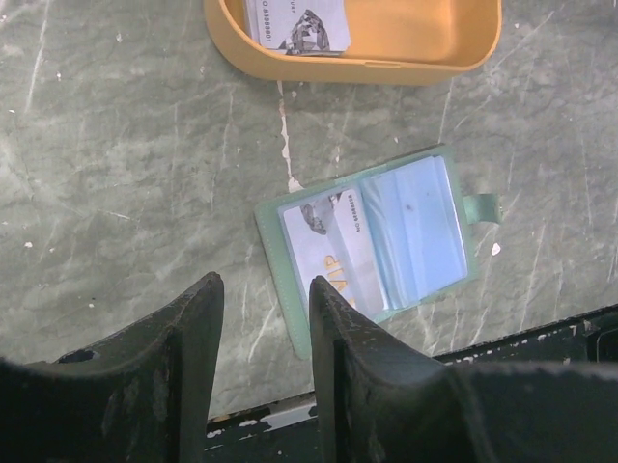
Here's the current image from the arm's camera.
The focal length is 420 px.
In which lateral direction, left or right, does the orange tray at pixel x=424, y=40 sit relative to the gripper? Reply in plain English.
Easy: right.

Compute the distance along the gripper's forward axis from the finger tips to the orange tray. I need it in centimetres. Reply in plain English.
About 21.3 centimeters.

